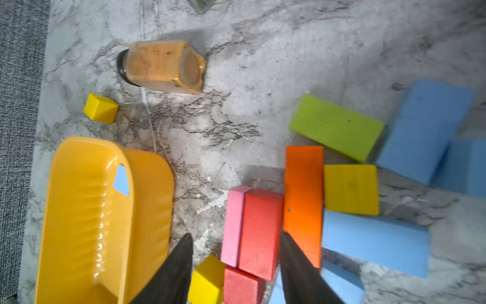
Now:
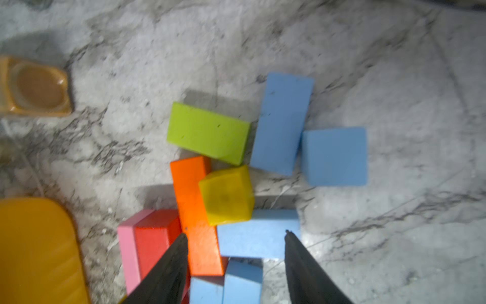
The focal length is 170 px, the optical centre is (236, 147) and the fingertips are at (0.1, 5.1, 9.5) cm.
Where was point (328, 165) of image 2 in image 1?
out of view
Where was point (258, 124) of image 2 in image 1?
[396, 126]
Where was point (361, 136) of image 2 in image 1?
out of view
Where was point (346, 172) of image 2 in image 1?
out of view
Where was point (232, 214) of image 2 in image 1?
[357, 205]
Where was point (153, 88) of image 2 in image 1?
[278, 82]
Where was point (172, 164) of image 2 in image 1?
[289, 148]
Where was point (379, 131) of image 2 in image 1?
out of view
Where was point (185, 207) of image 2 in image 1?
[292, 190]
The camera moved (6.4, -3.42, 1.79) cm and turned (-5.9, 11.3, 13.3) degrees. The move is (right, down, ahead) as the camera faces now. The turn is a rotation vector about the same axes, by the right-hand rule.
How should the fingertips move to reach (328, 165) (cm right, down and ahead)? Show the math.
Same point in image 1: out of view, so can't triangulate
Depth by eye ≈ 9.5 cm
Right of the camera = (x - centre x) * depth / focal length = (328 - 236) * 9.5 / 170 = 5.1 cm
Down from the camera = (y - centre y) * depth / focal length = (165 - 147) * 9.5 / 170 = 1.0 cm
Offset = (right, down, depth) - fingertips = (5.1, 1.0, 9.5) - (0.1, 5.1, 9.5) = (5.0, -4.1, 0.0) cm
Between the fingers? no
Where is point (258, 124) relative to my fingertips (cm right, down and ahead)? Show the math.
Same point in image 1: (396, 126)
Lens distortion: small
Without the rotation = (396, 126) rotated by (5.9, -11.3, -13.3) degrees = (336, 84)
Shift in x = 336 - 258 = 78 px
Pixels from centre = 336 - 236 = 100 px
Depth = (focal length * move right - pixels from centre * move ahead) / shift = (170 * 6.4 - 100 * 1.79) / 78 = (1088 - 179) / 78 = 909 / 78 = 11.7 cm
Right of the camera = (x - centre x) * depth / focal length = (258 - 236) * 11.7 / 170 = 1.5 cm
Down from the camera = (y - centre y) * depth / focal length = (124 - 147) * 11.7 / 170 = -1.6 cm
Offset = (right, down, depth) - fingertips = (1.5, -1.6, 11.7) - (0.1, 5.1, 9.5) = (1.4, -6.7, 2.2) cm
Between the fingers? no
